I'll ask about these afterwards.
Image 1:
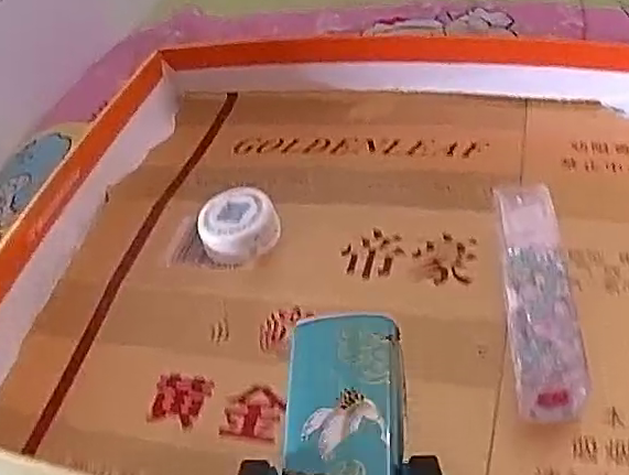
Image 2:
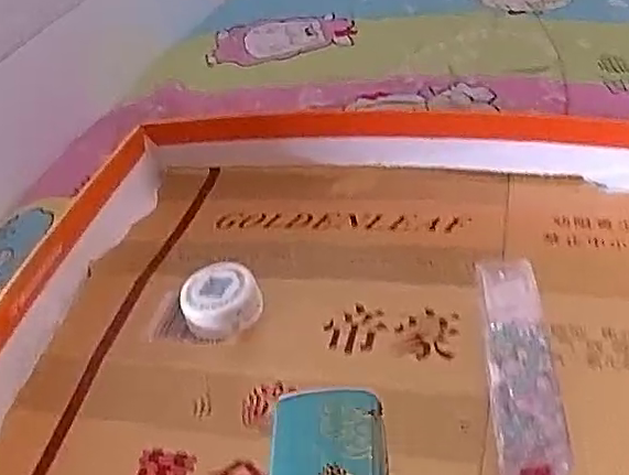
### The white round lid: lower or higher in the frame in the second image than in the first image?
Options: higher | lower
lower

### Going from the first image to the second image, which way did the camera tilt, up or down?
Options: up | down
up

